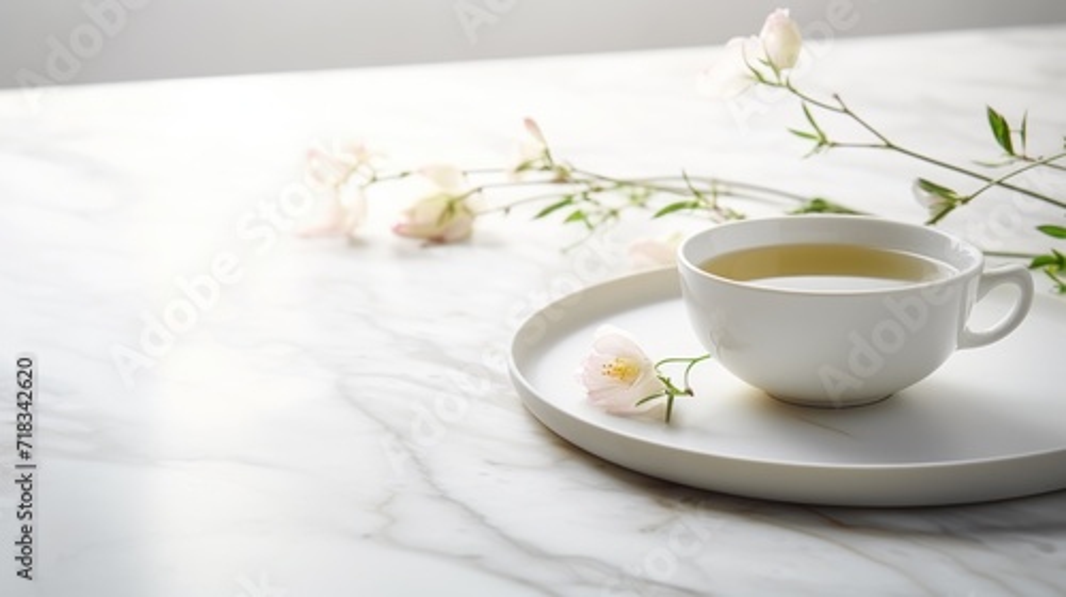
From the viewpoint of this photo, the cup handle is 29.8 in away.
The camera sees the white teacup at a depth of 28.4 in.
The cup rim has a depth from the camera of 28.4 in.
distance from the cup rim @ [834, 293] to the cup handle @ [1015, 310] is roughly 3.0 in
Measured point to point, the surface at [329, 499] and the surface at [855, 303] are 7.2 in apart.
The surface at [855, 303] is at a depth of 28.4 in.
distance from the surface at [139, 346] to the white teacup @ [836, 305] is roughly 11.6 in
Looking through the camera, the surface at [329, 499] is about 28.5 in away.
